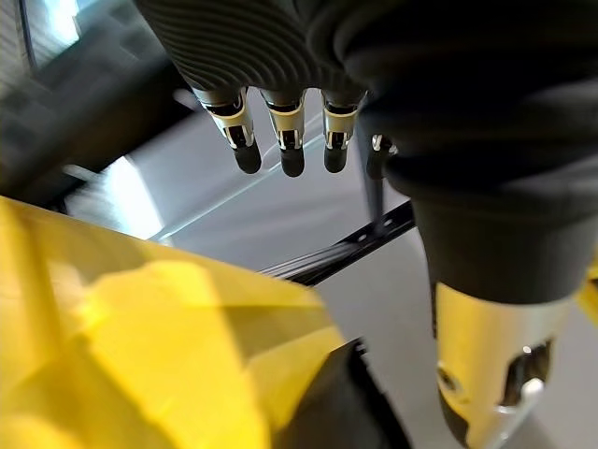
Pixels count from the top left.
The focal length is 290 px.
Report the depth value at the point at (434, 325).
8.0 cm, roughly.
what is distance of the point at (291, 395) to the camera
It's about 12.8 cm away.
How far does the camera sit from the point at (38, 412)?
The point at (38, 412) sits about 7.1 cm away.
